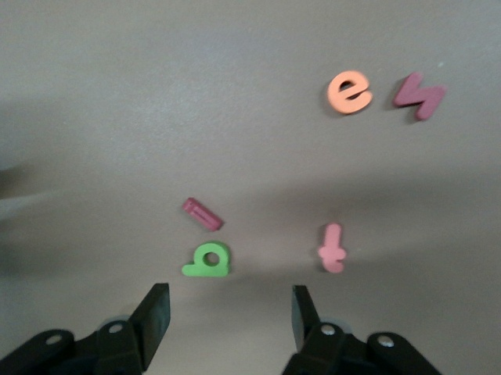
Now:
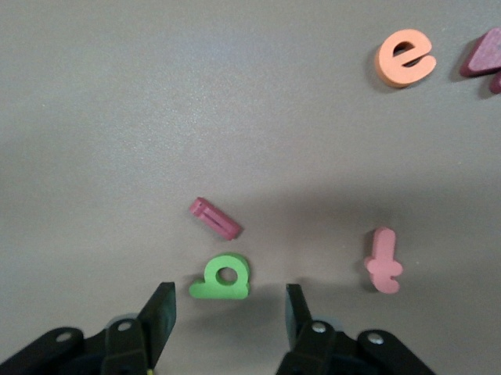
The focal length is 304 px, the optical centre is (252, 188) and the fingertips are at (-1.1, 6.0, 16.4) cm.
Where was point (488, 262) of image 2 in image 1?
[411, 249]
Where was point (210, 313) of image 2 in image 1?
[198, 288]
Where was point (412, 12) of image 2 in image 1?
[355, 56]
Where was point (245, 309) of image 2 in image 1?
[225, 284]
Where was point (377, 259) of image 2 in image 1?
[327, 247]
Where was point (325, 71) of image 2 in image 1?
[288, 100]
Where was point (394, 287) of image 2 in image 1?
[339, 268]
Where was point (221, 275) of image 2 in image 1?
[206, 258]
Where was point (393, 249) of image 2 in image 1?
[339, 239]
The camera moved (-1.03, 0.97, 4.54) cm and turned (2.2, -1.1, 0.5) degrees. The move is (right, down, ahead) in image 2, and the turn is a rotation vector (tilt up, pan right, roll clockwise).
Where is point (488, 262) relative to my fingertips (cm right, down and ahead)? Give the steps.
Same point in image 1: (411, 249)
Lens distortion: small
Without the rotation = (411, 249) rotated by (-2.2, 1.1, -0.5) degrees = (420, 260)
Parallax in x = 420 - 488 = -68 px
Pixels from centre = 420 - 252 = 168 px
Depth = (focal length * move right - pixels from centre * move ahead) / parallax = (304 * (-1.03) - 168 * 4.54) / (-68) = (-313.12 - 762.72) / (-68) = -1075.84 / (-68) = 15.8 cm
Right of the camera: about 12.4 cm
Down from the camera: about 3.9 cm
Offset = (right, down, depth) - fingertips = (12.4, 3.9, 15.8) - (-1.1, 6.0, 16.4) = (13.5, -2.1, -0.6) cm
Between the fingers? no
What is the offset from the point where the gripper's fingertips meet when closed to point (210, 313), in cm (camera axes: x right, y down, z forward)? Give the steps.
Same point in image 1: (198, 288)
Lens distortion: small
Without the rotation = (198, 288) rotated by (-2.2, 1.1, -0.5) degrees = (204, 301)
Parallax in y = 301 - 313 = -12 px
Pixels from centre = 301 - 188 = 113 px
Depth = (focal length * move down - pixels from centre * move ahead) / parallax = (304 * 0.97 - 113 * 4.54) / (-12) = (294.88 - 513.02) / (-12) = -218.14 / (-12) = 18.2 cm
Right of the camera = (x - centre x) * depth / focal length = (210 - 252) * 18.2 / 304 = -2.5 cm
Down from the camera = (y - centre y) * depth / focal length = (313 - 188) * 18.2 / 304 = 7.5 cm
Offset = (right, down, depth) - fingertips = (-2.5, 7.5, 18.2) - (-1.1, 6.0, 16.4) = (-1.4, 1.5, 1.8) cm
Between the fingers? no
